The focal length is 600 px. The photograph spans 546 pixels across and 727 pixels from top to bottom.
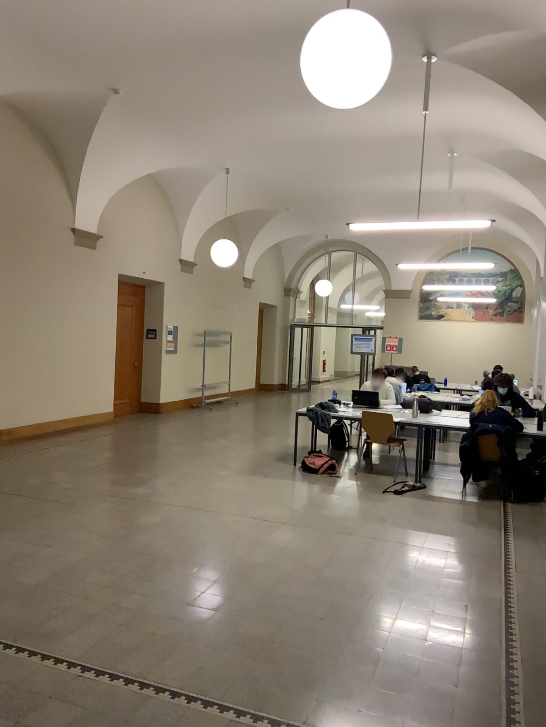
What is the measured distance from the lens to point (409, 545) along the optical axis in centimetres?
484

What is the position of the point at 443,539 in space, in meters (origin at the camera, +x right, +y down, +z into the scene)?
(1.41, 1.52, 4.98)

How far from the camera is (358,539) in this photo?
194 inches

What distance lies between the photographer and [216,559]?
4.39 metres

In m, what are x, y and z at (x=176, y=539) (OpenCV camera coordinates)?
(-0.75, 1.45, 4.75)

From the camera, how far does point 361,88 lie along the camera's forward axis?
3.22m

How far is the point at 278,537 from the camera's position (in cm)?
493

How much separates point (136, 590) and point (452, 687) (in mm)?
1941

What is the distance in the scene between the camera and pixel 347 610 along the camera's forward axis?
366 centimetres

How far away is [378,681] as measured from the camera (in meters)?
2.94

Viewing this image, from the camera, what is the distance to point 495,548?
4840 millimetres

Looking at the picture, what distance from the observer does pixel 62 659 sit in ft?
9.80

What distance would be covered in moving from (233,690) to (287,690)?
9.9 inches

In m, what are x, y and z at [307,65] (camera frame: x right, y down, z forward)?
(0.18, -1.52, 3.15)

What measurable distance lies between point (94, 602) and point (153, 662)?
0.78 m
